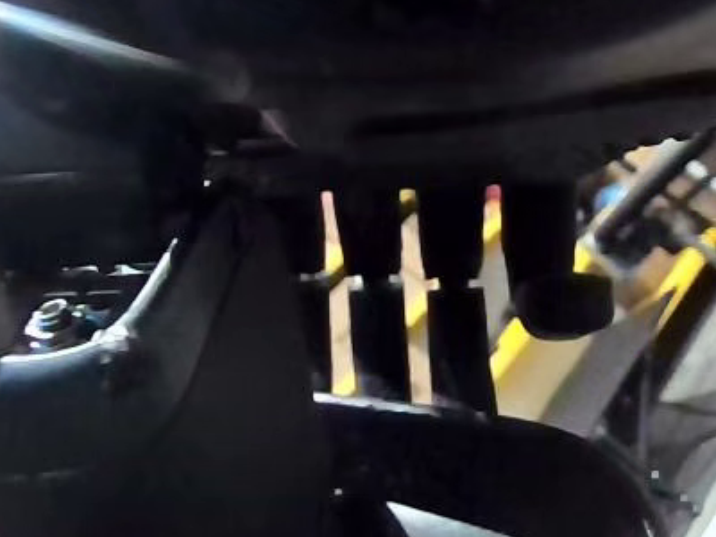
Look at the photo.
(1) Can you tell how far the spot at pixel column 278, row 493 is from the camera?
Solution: 0.076 metres
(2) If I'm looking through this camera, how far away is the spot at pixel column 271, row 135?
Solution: 0.069 metres
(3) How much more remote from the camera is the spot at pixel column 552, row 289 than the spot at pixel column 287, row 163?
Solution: 0.040 metres
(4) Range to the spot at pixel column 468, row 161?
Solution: 0.073 metres
